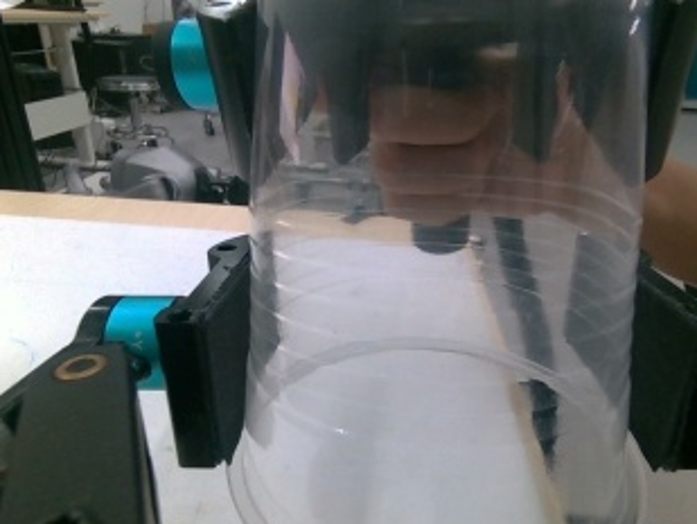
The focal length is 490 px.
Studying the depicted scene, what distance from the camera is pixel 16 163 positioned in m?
1.154

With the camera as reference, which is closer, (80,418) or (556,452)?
(80,418)

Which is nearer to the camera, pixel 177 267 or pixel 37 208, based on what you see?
pixel 177 267

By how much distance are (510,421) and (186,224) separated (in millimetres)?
509

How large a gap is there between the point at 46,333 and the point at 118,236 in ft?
0.524

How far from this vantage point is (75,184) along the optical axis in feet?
7.437

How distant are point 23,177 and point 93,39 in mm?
2208

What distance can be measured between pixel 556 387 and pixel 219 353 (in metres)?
0.055

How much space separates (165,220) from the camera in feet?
1.816

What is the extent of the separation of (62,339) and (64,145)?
9.195 ft

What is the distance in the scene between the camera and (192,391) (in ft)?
0.245

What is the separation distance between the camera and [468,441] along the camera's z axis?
0.264ft

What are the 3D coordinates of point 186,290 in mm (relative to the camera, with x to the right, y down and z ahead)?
(-131, 23, 405)

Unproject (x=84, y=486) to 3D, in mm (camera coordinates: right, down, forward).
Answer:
(-26, 22, 49)

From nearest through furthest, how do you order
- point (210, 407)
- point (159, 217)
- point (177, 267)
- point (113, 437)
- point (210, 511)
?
point (113, 437), point (210, 407), point (210, 511), point (177, 267), point (159, 217)

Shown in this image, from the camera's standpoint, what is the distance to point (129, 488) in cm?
4.9

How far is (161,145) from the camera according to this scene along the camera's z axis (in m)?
2.362

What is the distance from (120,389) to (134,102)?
10.855 feet

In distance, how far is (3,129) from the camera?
111.5cm

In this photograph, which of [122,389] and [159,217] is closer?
[122,389]

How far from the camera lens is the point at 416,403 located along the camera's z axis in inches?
3.19

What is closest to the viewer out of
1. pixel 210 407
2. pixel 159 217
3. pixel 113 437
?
pixel 113 437

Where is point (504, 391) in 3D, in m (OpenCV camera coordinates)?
(0.026, 0.021, 0.079)
